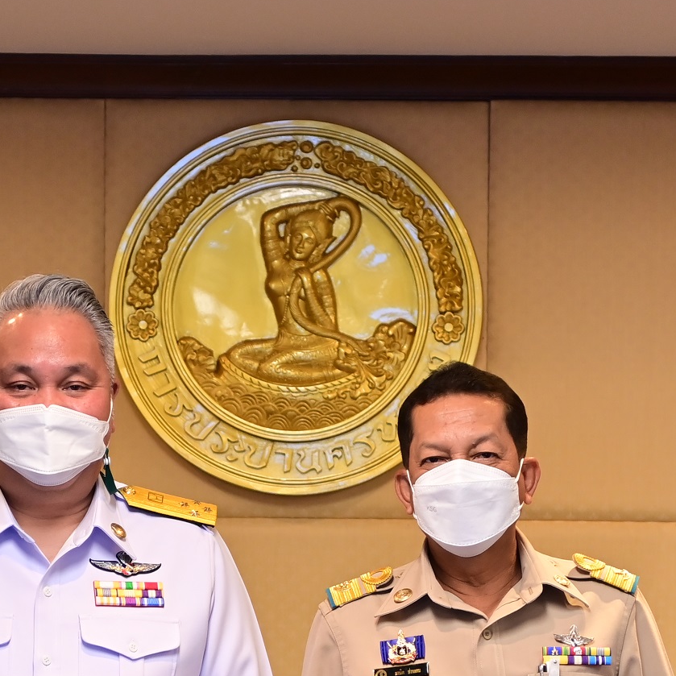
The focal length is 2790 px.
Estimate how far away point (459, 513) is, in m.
3.455
